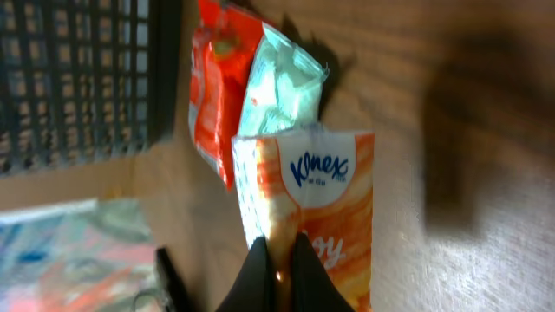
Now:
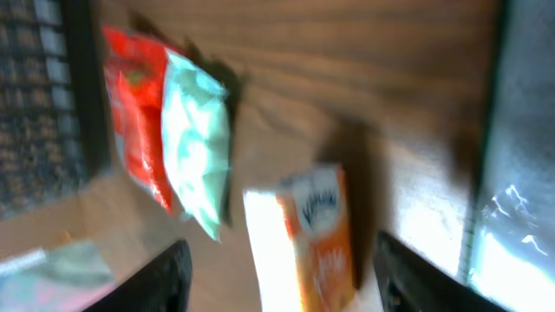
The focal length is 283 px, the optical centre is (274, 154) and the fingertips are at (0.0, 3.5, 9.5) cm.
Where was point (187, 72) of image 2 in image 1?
[284, 49]
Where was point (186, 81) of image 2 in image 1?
[282, 59]
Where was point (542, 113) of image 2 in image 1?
out of view
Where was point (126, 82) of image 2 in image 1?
[213, 54]
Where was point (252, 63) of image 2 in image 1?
[362, 47]
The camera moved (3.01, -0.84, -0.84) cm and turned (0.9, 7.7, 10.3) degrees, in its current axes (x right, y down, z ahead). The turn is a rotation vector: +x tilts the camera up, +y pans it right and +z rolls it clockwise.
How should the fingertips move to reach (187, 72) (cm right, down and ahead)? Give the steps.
Match in image 1: (284, 49)
Lens distortion: small
With the camera's turn undone = (284, 49) rotated by (-0.9, -7.7, -10.3) degrees = (227, 56)
Parallax in x = 227 - 187 = 40 px
Pixels from centre = 227 - 274 = -47 px
Depth = (focal length * move right - pixels from centre * move ahead) / parallax = (283 * 3.01 - (-47) * (-0.84)) / 40 = (851.83 - 39.48) / 40 = 812.35 / 40 = 20.3 cm
Right of the camera = (x - centre x) * depth / focal length = (187 - 274) * 20.3 / 283 = -6.2 cm
Down from the camera = (y - centre y) * depth / focal length = (72 - 154) * 20.3 / 283 = -5.9 cm
Offset = (right, down, depth) - fingertips = (-6.2, -5.9, 20.3) - (0.0, 3.5, 9.5) = (-6.2, -9.4, 10.8) cm
Is that point where the fingertips would close? no
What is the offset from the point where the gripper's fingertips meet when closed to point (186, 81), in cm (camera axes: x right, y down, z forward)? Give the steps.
Match in image 1: (282, 59)
Lens distortion: small
With the camera's turn undone = (282, 59) rotated by (-0.9, -7.7, -10.3) degrees = (227, 67)
Parallax in x = 227 - 186 = 41 px
Pixels from centre = 227 - 274 = -47 px
Depth = (focal length * move right - pixels from centre * move ahead) / parallax = (283 * 3.01 - (-47) * (-0.84)) / 41 = (851.83 - 39.48) / 41 = 812.35 / 41 = 19.8 cm
Right of the camera = (x - centre x) * depth / focal length = (186 - 274) * 19.8 / 283 = -6.2 cm
Down from the camera = (y - centre y) * depth / focal length = (81 - 154) * 19.8 / 283 = -5.1 cm
Offset = (right, down, depth) - fingertips = (-6.2, -5.1, 19.8) - (0.0, 3.5, 9.5) = (-6.2, -8.6, 10.3) cm
Is that point where the fingertips would close? no
